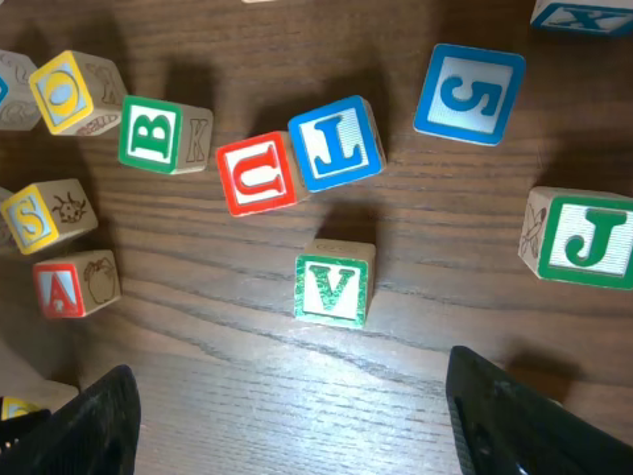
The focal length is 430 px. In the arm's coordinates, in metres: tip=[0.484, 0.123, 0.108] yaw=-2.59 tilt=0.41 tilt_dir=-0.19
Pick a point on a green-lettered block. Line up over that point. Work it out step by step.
Green-lettered block: at (587, 226)
Going straight down, the gripper lands at: (342, 291)
Error right in the image ≈ 0.082 m
Error up in the image ≈ 0.030 m
Image right, in the arm's axes = (cos(yaw), sin(yaw)) = (cos(-2.59), sin(-2.59)) = (-0.852, -0.524)
Image up, in the arm's axes = (-sin(yaw), cos(yaw)) = (0.524, -0.852)
Move = error right · image right + error up · image up = 0.082 · (-0.852, -0.524) + 0.030 · (0.524, -0.852) = (-0.054, -0.069) m
Target = tip + move = (0.484, 0.123) + (-0.054, -0.069) = (0.430, 0.054) m
Distance to move = √((-0.054)² + (-0.069)²) = 0.088 m
Lined up before the move (within 0.02 m)? 0.088 ≥ 0.02, so no
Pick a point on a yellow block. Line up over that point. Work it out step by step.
Yellow block: at (27, 215)
Going straight down, the gripper lands at: (342, 291)
Error right in the image ≈ -0.163 m
Error up in the image ≈ 0.024 m
Image right, in the arm's axes = (cos(yaw), sin(yaw)) = (cos(-2.59), sin(-2.59)) = (-0.852, -0.524)
Image up, in the arm's axes = (-sin(yaw), cos(yaw)) = (0.524, -0.852)
Move = error right · image right + error up · image up = -0.163 · (-0.852, -0.524) + 0.024 · (0.524, -0.852) = (0.151, 0.065) m
Target = tip + move = (0.484, 0.123) + (0.151, 0.065) = (0.635, 0.188) m
Distance to move = √(0.151² + 0.065²) = 0.164 m
Lined up before the move (within 0.02 m)? 0.164 ≥ 0.02, so no
